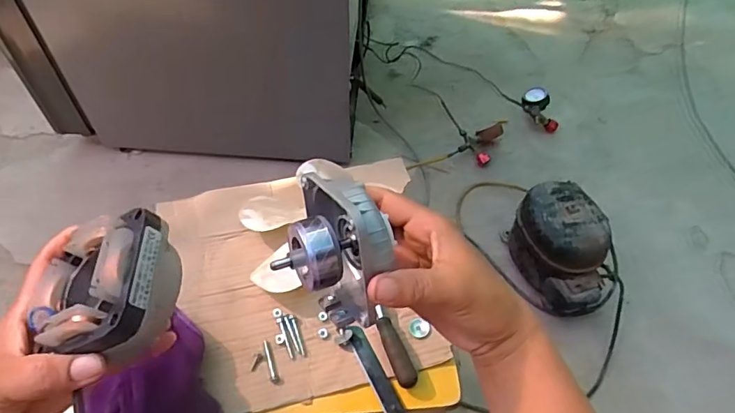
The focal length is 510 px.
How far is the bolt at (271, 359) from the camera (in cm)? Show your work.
Edges: (264, 340), (276, 383)
Physical size ≈ 4.4 cm
Size in the image = √((276 - 264)² + (383 - 340)²) = 45 px
Distance = focal length × physical size / size in the image = 510 × 4.4 / 45 = 49.9 cm
